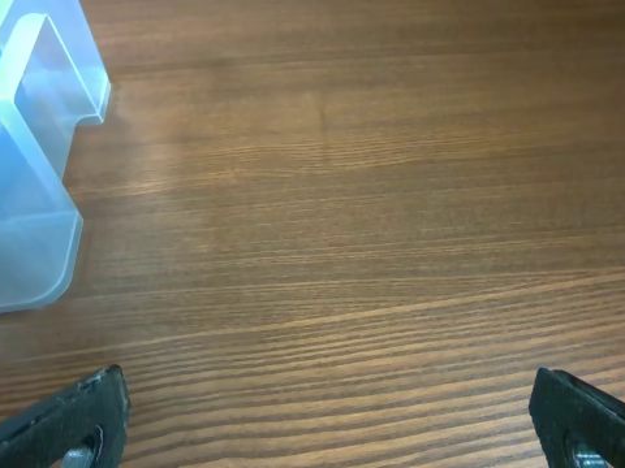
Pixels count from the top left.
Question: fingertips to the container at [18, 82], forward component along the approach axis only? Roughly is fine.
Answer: 0.17 m

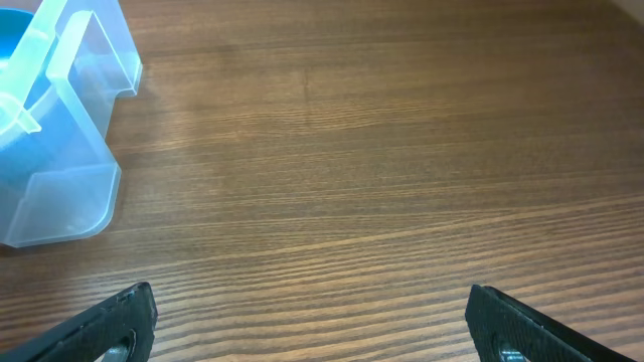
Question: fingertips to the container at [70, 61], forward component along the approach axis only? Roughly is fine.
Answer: 0.17 m

